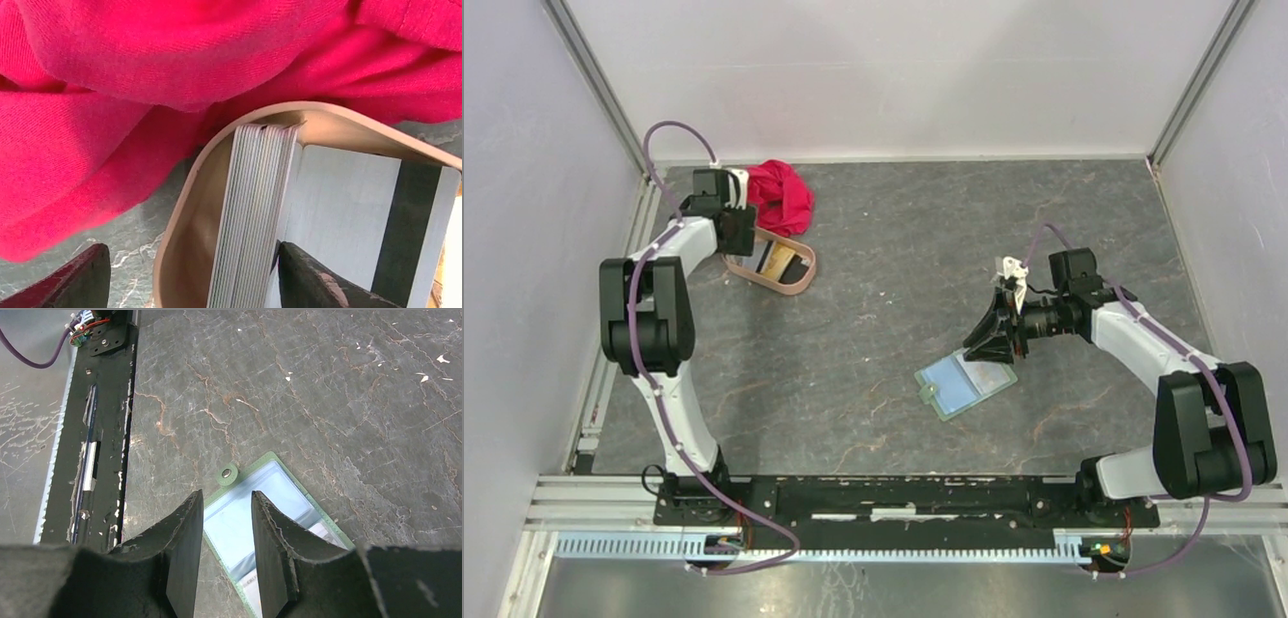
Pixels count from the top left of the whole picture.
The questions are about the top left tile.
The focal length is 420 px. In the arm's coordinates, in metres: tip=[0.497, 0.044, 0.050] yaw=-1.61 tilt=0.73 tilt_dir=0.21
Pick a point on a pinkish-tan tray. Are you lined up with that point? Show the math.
Pinkish-tan tray: at (173, 276)
Spot straight below the gripper: (197, 246)
Offset right in the picture: about -0.008 m
Offset up in the picture: about -0.011 m
Picture right, in the arm's axes = (cos(yaw), sin(yaw)) = (cos(-1.61), sin(-1.61)) = (-0.039, -0.999)
Picture up, in the arm's axes = (-sin(yaw), cos(yaw)) = (0.999, -0.039)
Move = offset right * picture right + offset up * picture up = -0.008 * (-0.039, -0.999) + (-0.011) * (0.999, -0.039) = (-0.011, 0.008) m
Goal = tip + move = (0.497, 0.044) + (-0.011, 0.008) = (0.486, 0.052) m
Length of the move = sqrt((-0.011)^2 + 0.008^2) = 0.014 m
Lined up (within 0.02 m)? 0.014 < 0.02, so yes
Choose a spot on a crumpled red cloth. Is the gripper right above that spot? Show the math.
Crumpled red cloth: at (168, 54)
Spot straight below the gripper: (197, 246)
Offset right in the picture: about 0.010 m (as if seen from straight overhead; perspective puts the point's pixel left of the landing spot)
Offset up in the picture: about 0.058 m
Picture right, in the arm's axes = (cos(yaw), sin(yaw)) = (cos(-1.61), sin(-1.61)) = (-0.039, -0.999)
Picture up, in the arm's axes = (-sin(yaw), cos(yaw)) = (0.999, -0.039)
Move = offset right * picture right + offset up * picture up = 0.010 * (-0.039, -0.999) + 0.058 * (0.999, -0.039) = (0.058, -0.012) m
Goal = tip + move = (0.497, 0.044) + (0.058, -0.012) = (0.555, 0.032) m
Length of the move = sqrt(0.058^2 + (-0.012)^2) = 0.059 m
Lined up (within 0.02 m)? 0.059 >= 0.02, so no
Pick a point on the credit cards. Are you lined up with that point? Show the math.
Credit cards: at (254, 258)
Spot straight below the gripper: (197, 246)
Offset right in the picture: about 0.024 m
Offset up in the picture: about 0.004 m
Picture right, in the arm's axes = (cos(yaw), sin(yaw)) = (cos(-1.61), sin(-1.61)) = (-0.039, -0.999)
Picture up, in the arm's axes = (-sin(yaw), cos(yaw)) = (0.999, -0.039)
Move = offset right * picture right + offset up * picture up = 0.024 * (-0.039, -0.999) + 0.004 * (0.999, -0.039) = (0.003, -0.024) m
Goal = tip + move = (0.497, 0.044) + (0.003, -0.024) = (0.500, 0.020) m
Length of the move = sqrt(0.003^2 + (-0.024)^2) = 0.024 m
Lined up (within 0.02 m)? 0.024 >= 0.02, so no
